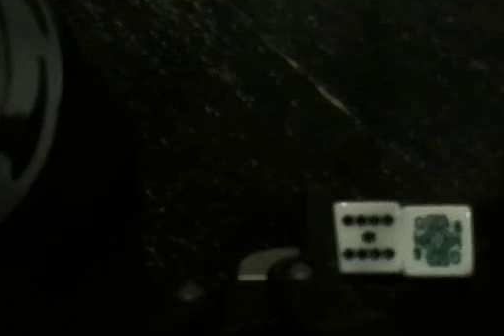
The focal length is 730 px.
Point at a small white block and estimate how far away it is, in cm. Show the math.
Pixel: (439, 251)
Endpoints: (401, 240), (472, 240)
Span in pixels = 472 - 401 = 71 px
Physical span ≈ 1.6 cm
Depth = focal length * physical span / span in pixels = 730 * 1.6 / 71 = 16.5 cm
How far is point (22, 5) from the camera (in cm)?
11.3
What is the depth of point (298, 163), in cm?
18.3
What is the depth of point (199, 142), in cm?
18.6
